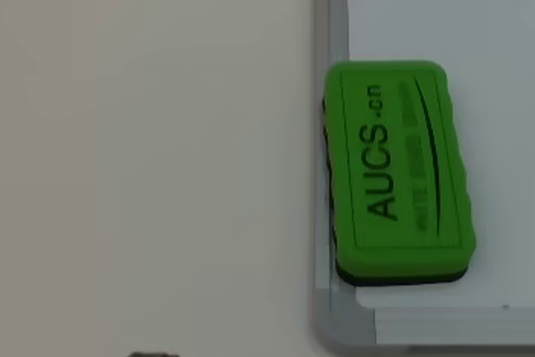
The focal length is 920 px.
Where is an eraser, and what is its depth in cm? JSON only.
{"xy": [398, 194], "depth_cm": 38.4}
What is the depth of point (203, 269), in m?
0.382
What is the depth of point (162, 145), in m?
0.415
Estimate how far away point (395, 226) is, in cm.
37.4
